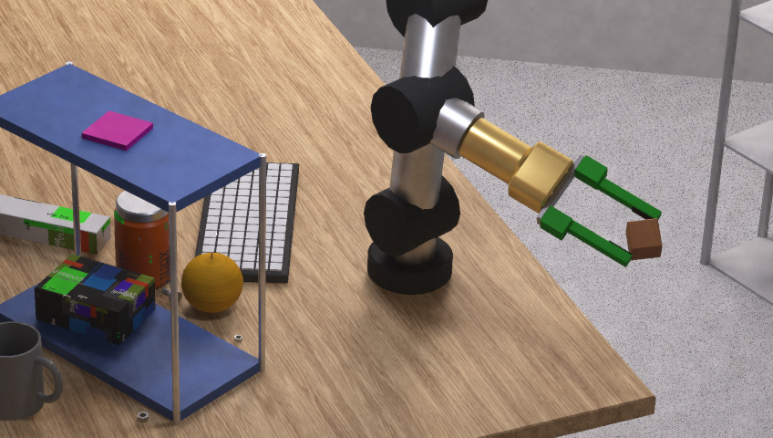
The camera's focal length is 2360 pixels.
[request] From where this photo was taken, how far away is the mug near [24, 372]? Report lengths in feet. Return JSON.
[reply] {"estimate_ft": 9.5}
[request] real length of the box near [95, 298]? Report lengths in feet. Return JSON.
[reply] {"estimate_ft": 0.5}
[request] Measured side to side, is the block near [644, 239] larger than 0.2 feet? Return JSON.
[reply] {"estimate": false}
